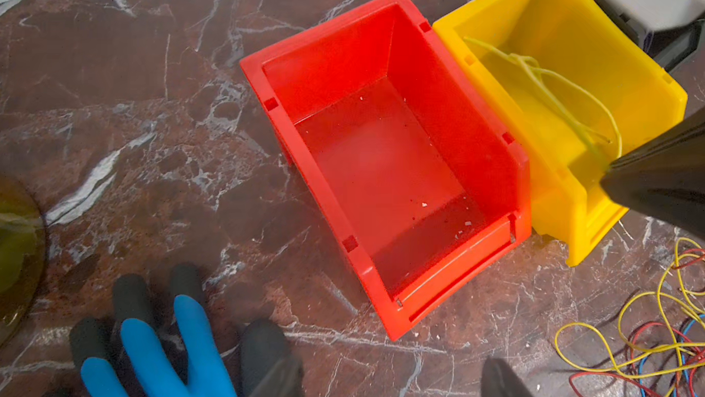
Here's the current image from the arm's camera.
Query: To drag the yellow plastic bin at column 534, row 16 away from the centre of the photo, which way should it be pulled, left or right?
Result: Right
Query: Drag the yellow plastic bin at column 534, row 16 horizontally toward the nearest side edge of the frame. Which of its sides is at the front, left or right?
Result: Right
